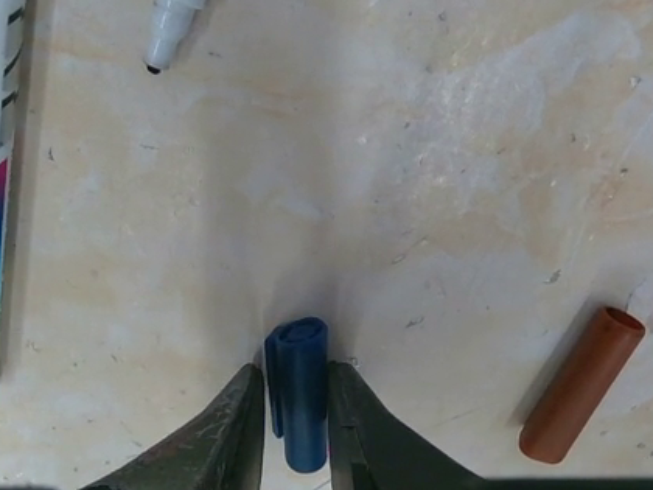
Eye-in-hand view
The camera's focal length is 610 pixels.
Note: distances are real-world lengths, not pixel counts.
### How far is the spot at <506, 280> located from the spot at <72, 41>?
10.3 cm.

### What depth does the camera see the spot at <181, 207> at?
12.9 cm.

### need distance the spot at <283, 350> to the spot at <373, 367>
2.6 cm.

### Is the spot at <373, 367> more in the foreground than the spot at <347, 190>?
No.

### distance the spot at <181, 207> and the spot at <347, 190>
3.5 cm.

